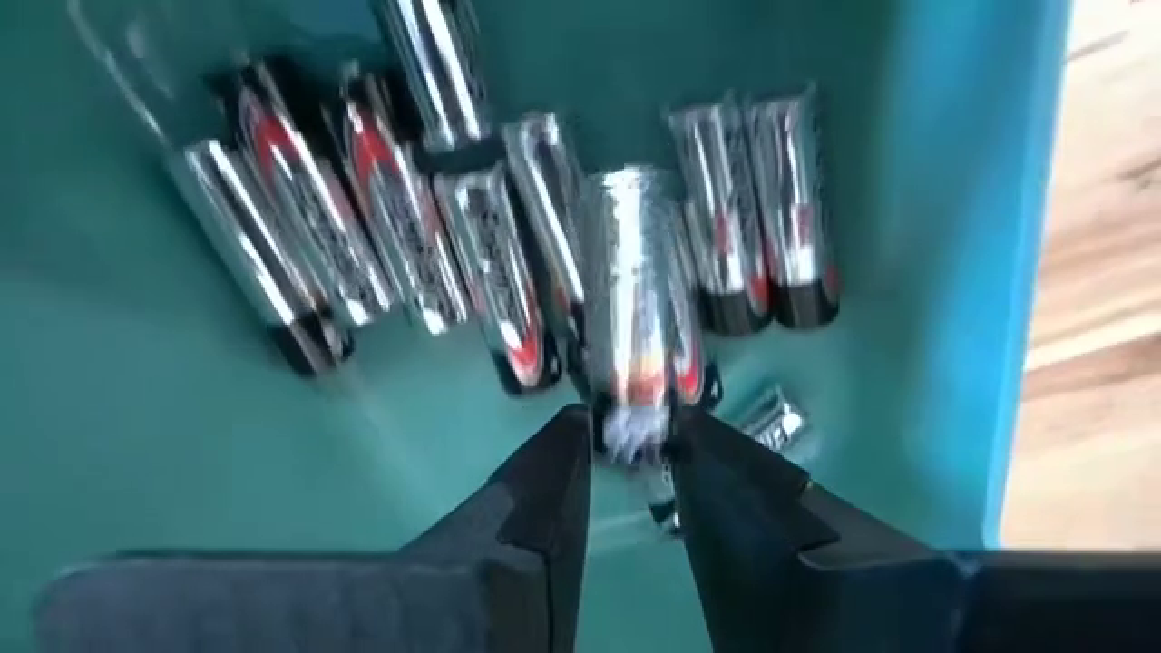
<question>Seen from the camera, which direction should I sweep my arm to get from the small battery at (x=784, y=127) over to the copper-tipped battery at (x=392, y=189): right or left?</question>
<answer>left</answer>
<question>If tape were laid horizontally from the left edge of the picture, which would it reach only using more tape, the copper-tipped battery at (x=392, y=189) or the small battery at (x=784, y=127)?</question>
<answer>the small battery</answer>
